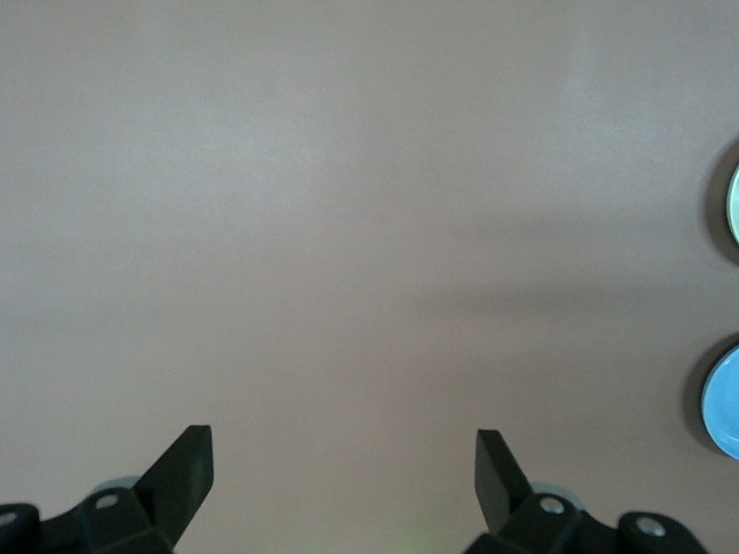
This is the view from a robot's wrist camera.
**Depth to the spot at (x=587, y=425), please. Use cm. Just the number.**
62.6

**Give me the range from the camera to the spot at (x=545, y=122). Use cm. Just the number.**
55.1

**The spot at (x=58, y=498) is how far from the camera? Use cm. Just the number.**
66.5

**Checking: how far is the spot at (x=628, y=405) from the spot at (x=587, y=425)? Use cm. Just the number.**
6.3

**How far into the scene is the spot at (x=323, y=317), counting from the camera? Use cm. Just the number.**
60.4

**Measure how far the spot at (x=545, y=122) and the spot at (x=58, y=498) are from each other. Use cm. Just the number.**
86.8

